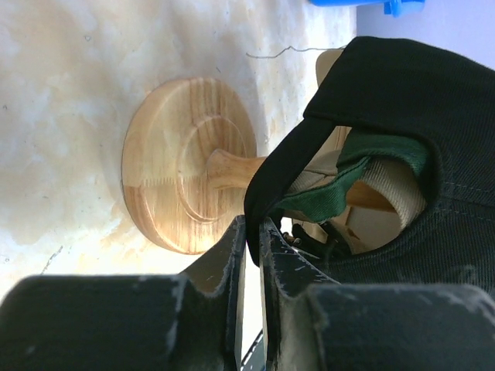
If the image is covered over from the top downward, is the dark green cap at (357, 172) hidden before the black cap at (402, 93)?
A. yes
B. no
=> B
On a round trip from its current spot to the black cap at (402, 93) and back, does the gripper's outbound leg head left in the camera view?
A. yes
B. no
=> B
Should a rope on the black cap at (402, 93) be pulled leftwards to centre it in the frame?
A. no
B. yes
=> B
